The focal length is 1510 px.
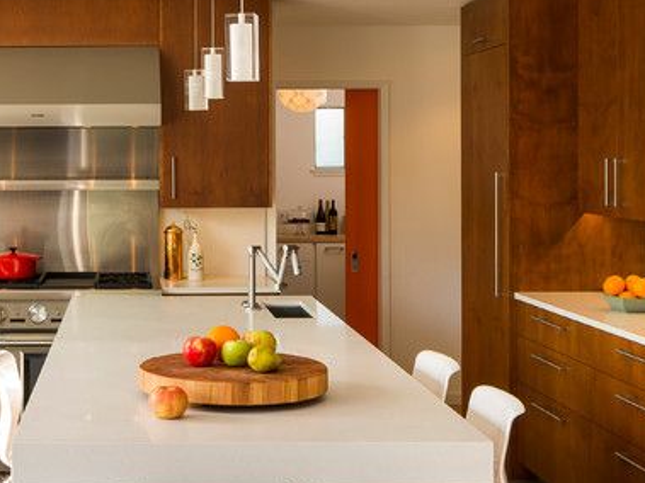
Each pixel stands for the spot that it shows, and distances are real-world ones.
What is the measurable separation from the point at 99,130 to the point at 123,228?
1.73ft

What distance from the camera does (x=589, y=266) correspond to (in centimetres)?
737

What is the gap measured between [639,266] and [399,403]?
400cm

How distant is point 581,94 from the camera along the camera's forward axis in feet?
24.0

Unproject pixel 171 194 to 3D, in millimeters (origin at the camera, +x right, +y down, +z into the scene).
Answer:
(-769, -238, 7669)

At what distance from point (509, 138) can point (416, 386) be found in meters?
3.59

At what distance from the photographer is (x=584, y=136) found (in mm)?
7256

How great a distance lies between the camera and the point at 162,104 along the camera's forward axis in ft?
24.8

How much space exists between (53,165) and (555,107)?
8.36 ft

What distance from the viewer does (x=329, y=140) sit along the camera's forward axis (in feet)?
45.2

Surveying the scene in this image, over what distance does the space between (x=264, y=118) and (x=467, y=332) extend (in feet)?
5.23

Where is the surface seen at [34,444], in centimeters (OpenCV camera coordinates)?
(-57, 40, 295)

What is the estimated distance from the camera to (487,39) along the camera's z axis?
7707 millimetres

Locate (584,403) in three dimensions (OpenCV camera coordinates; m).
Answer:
(1.08, 0.68, 6.34)

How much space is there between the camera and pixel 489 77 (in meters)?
7.66

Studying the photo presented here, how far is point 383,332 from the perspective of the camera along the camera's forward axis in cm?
959

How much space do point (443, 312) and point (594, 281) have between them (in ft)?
7.73

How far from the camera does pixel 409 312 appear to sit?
962cm
